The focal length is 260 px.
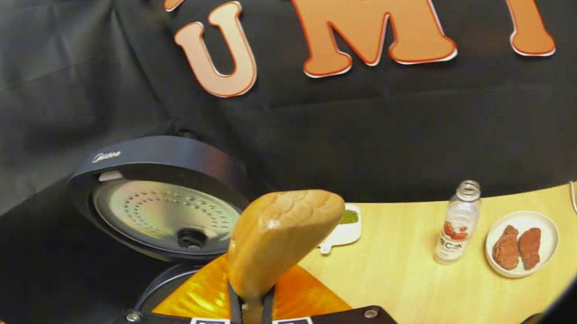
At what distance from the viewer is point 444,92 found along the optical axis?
0.465m

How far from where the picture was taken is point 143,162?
162 mm

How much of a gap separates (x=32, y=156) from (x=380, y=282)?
1.072m

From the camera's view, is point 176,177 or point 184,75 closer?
point 176,177

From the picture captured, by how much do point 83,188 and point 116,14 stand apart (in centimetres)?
97.2

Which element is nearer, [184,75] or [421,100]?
[421,100]

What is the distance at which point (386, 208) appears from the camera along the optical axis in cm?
60.8

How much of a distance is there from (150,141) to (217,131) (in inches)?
25.37

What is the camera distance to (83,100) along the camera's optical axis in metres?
0.667

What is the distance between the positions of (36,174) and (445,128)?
4.039 ft

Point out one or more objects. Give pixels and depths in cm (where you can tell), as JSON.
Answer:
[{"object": "table", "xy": [411, 299], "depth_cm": 33.3}, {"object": "small bottle", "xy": [456, 232]}, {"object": "cooker lid", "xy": [161, 205], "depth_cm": 24.4}]

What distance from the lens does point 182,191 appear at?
223 mm

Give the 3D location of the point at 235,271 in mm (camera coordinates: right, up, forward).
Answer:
(-19, -51, 91)

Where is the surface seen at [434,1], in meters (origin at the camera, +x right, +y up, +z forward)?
(0.333, 0.361, 0.356)

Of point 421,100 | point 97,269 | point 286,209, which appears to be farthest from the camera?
point 97,269

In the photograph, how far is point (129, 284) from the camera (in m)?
0.798

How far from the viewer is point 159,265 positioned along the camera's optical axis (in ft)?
3.230

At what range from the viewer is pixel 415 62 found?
458mm
